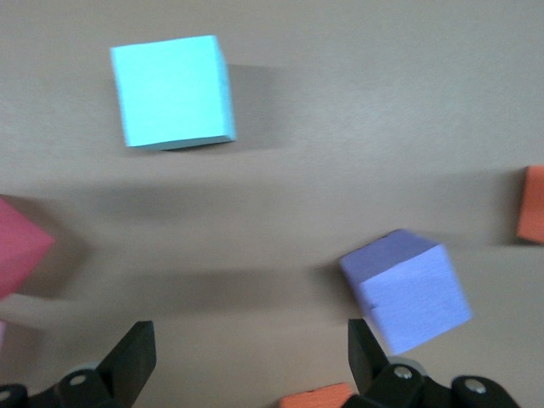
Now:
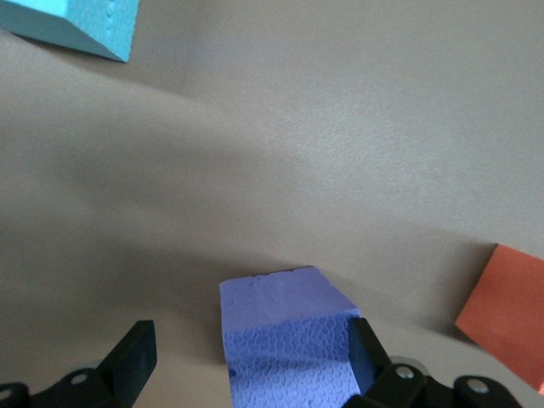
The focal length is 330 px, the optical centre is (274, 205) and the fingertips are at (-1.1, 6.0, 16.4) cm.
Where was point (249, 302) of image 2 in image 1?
[365, 263]
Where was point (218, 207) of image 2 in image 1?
[325, 212]
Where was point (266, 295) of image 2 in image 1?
[374, 256]
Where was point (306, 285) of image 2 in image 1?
[399, 242]
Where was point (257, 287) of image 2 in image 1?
[367, 253]
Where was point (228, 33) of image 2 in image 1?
[290, 96]
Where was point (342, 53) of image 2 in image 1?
[369, 79]
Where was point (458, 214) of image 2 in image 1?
[490, 155]
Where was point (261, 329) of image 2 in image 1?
[382, 274]
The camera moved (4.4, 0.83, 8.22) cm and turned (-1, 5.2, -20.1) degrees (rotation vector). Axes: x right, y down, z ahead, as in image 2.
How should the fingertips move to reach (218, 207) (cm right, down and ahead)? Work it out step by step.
Match in image 1: (325, 212)
Lens distortion: small
Corrected for the turn = (325, 212) rotated by (1, -5.2, 20.1) degrees = (291, 218)
Parallax in x = 291 − 218 = 73 px
Pixels from centre = 291 − 274 = 17 px
Depth = (focal length × move right − pixels from centre × move ahead) ÷ parallax = (330 × 4.4 − 17 × 8.22) ÷ 73 = (1452 − 139.74) ÷ 73 = 1312.26 ÷ 73 = 18.0 cm
Right of the camera = (x − centre x) × depth ÷ focal length = (218 − 274) × 18.0 ÷ 330 = -3.1 cm
Down from the camera = (y − centre y) × depth ÷ focal length = (207 − 205) × 18.0 ÷ 330 = 0.1 cm
Offset = (right, down, depth) − fingertips = (-3.1, 0.1, 18.0) − (-1.1, 6.0, 16.4) = (-2.0, -5.9, 1.6) cm
Is that point where the fingertips would close? no
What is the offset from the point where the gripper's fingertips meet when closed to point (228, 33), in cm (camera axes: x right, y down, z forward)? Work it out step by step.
Match in image 1: (290, 96)
Lens distortion: small
Corrected for the turn = (290, 96) rotated by (1, -5.2, 20.1) degrees = (298, 97)
Parallax in x = 298 − 228 = 70 px
Pixels from centre = 298 − 274 = 24 px
Depth = (focal length × move right − pixels from centre × move ahead) ÷ parallax = (330 × 4.4 − 24 × 8.22) ÷ 70 = (1452 − 197.28) ÷ 70 = 1254.72 ÷ 70 = 17.9 cm
Right of the camera = (x − centre x) × depth ÷ focal length = (228 − 274) × 17.9 ÷ 330 = -2.5 cm
Down from the camera = (y − centre y) × depth ÷ focal length = (33 − 205) × 17.9 ÷ 330 = -9.3 cm
Offset = (right, down, depth) − fingertips = (-2.5, -9.3, 17.9) − (-1.1, 6.0, 16.4) = (-1.4, -15.3, 1.5) cm
Is that point where the fingertips would close? no
